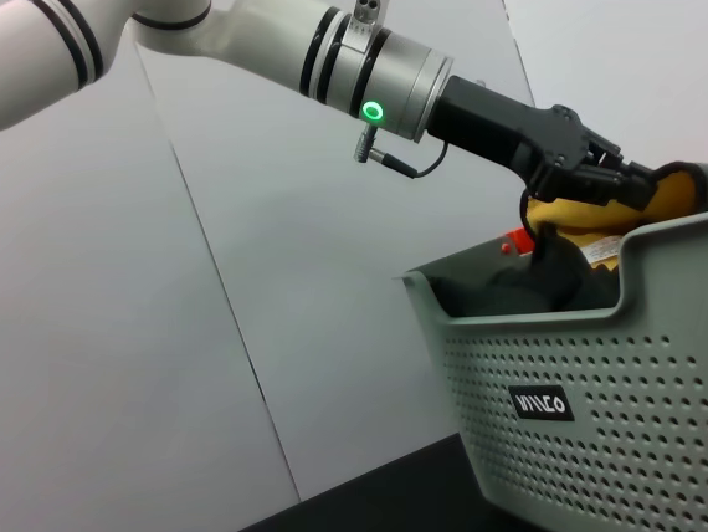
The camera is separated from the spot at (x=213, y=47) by 49.4 cm.
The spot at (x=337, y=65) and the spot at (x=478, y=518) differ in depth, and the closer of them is the spot at (x=337, y=65).
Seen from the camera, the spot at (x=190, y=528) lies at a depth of 72.9 cm.
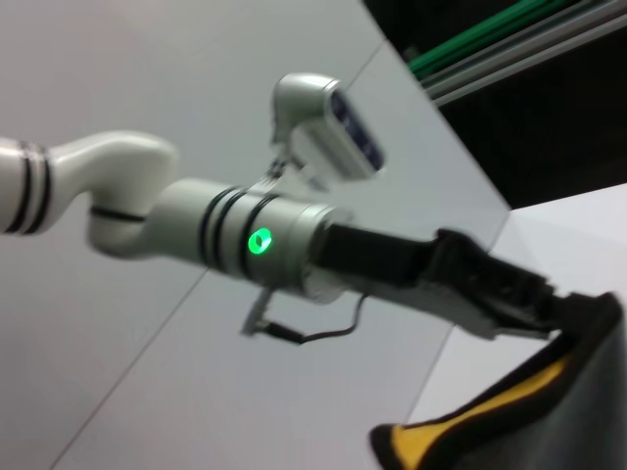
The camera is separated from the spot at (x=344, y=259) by 33.8 cm.
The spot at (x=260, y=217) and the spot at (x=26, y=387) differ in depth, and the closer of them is the spot at (x=260, y=217).
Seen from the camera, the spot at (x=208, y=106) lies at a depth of 74.0 cm.
